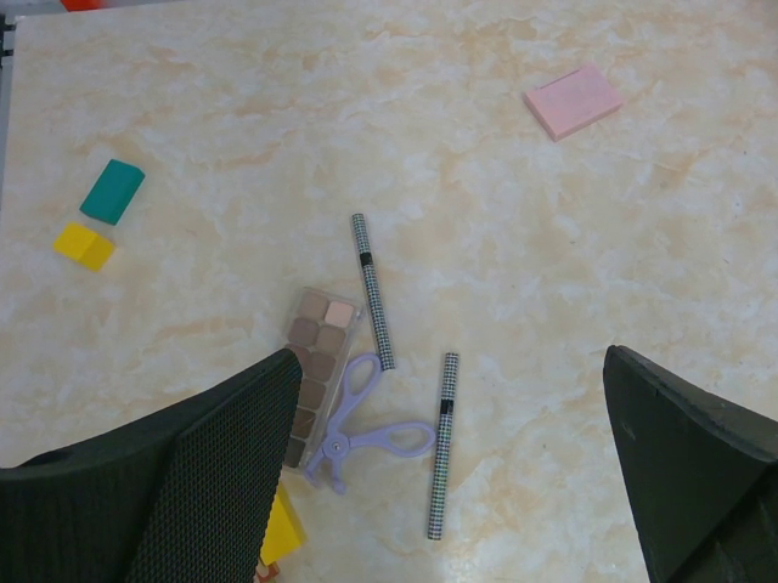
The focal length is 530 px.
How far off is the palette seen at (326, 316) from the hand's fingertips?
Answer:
about 0.27 m
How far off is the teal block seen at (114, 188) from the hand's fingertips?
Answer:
about 0.39 m
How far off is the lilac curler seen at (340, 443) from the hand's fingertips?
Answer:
about 0.25 m
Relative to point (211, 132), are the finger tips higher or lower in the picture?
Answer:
lower
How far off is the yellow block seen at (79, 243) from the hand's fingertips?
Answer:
about 0.37 m
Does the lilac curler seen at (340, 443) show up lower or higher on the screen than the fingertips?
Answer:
lower
